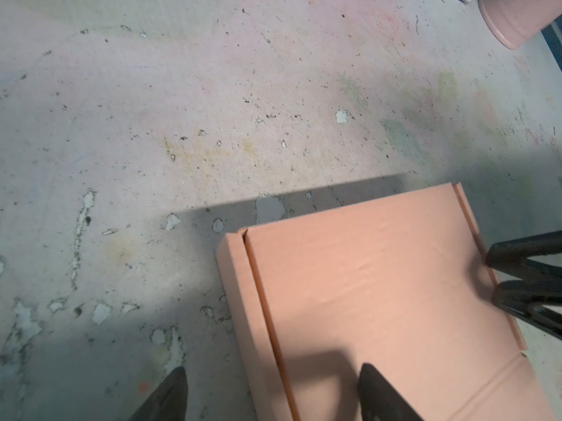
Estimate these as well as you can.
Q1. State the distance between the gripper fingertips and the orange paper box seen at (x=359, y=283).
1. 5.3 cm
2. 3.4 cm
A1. 1

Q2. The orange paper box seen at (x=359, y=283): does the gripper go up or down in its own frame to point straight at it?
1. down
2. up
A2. 2

